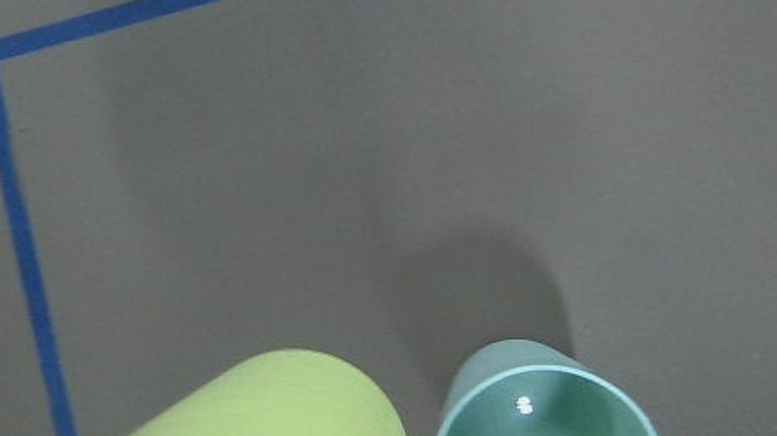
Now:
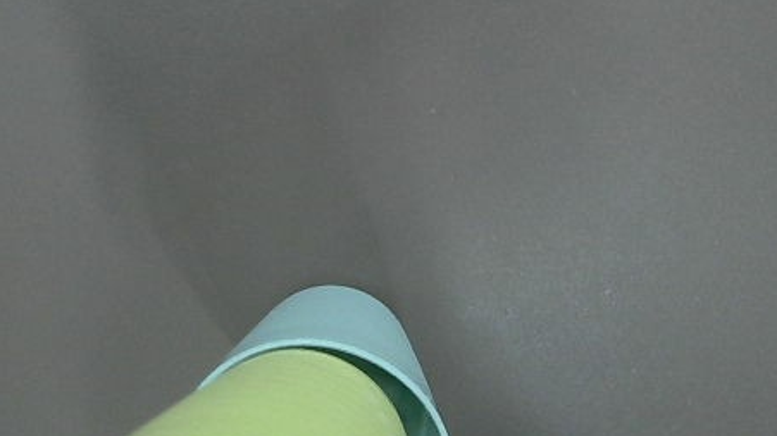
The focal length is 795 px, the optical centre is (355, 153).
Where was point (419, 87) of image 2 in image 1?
[602, 175]
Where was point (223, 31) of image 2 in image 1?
[441, 124]
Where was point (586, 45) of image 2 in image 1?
[743, 147]
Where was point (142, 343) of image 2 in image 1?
hidden
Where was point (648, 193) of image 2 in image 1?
out of view
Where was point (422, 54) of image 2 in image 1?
[606, 149]
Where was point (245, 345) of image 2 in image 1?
[495, 373]
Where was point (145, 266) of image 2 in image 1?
[363, 317]
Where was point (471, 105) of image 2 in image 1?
[645, 193]
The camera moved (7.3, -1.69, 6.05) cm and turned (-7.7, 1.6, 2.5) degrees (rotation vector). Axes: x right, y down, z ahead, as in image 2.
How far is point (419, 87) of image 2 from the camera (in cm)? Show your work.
Match in image 1: (602, 175)
Lens distortion: small
Corrected for the turn = (602, 175) rotated by (7.7, -1.6, -2.5) degrees = (578, 58)
Shift in x = 578 − 419 = 159 px
Pixels from centre = 578 − 355 = 223 px
Depth = (focal length × move right − pixels from centre × move ahead) ÷ shift = (795 × 7.3 − 223 × 6.05) ÷ 159 = (5803.5 − 1349.15) ÷ 159 = 4454.35 ÷ 159 = 28.0 cm
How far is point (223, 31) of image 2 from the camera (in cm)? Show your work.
Match in image 1: (441, 124)
Lens distortion: small
Corrected for the turn = (441, 124) rotated by (7.7, -1.6, -2.5) degrees = (416, 13)
Shift in x = 416 − 223 = 193 px
Pixels from centre = 416 − 355 = 61 px
Depth = (focal length × move right − pixels from centre × move ahead) ÷ shift = (795 × 7.3 − 61 × 6.05) ÷ 193 = (5803.5 − 369.05) ÷ 193 = 5434.45 ÷ 193 = 28.2 cm
